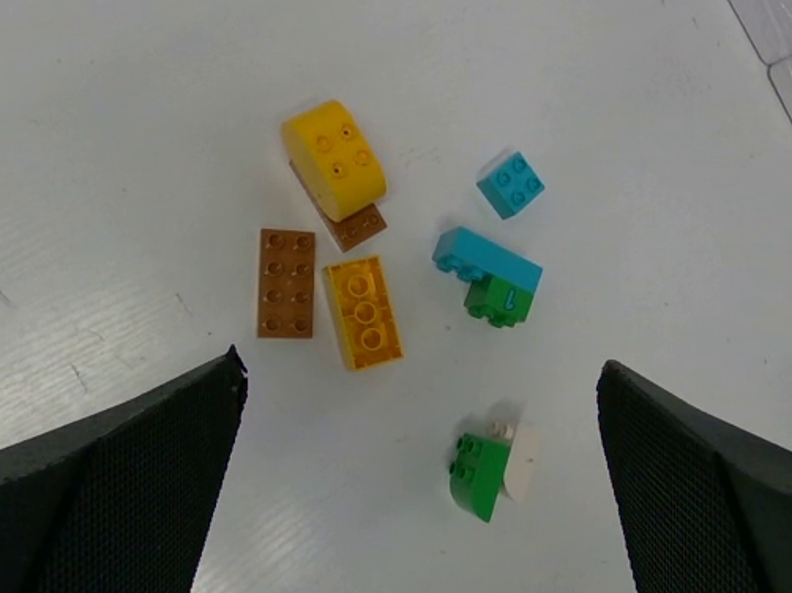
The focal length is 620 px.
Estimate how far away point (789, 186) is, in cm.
53.9
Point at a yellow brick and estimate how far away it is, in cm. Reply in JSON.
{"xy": [336, 158], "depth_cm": 33.5}
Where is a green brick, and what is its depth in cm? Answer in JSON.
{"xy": [500, 302], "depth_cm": 38.6}
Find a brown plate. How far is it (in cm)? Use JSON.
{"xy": [286, 281], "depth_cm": 36.0}
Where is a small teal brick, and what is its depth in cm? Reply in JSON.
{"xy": [510, 182], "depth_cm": 40.7}
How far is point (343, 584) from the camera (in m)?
0.365
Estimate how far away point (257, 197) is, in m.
0.364
